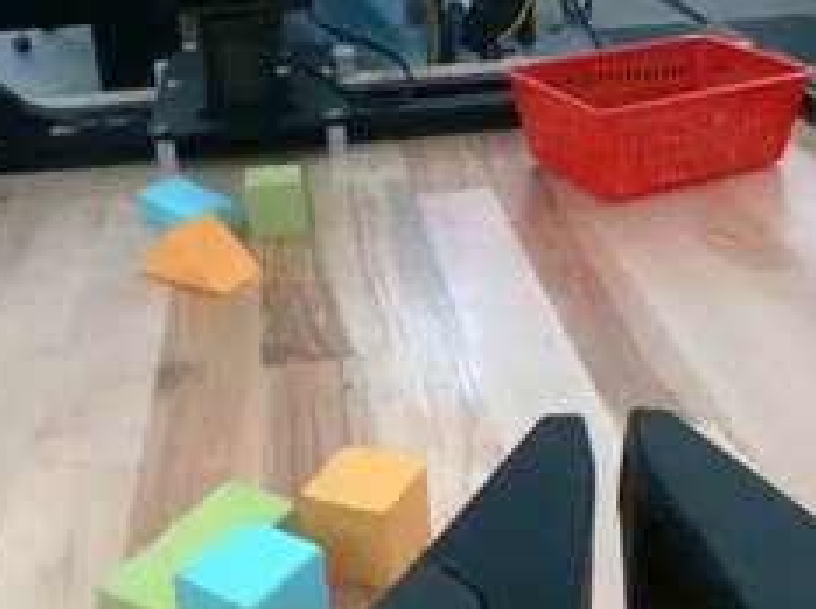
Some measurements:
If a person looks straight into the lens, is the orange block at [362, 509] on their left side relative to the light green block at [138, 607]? Yes.
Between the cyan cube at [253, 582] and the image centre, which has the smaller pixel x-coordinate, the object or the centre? The object.
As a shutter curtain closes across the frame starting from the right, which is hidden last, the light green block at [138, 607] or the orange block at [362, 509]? The light green block.
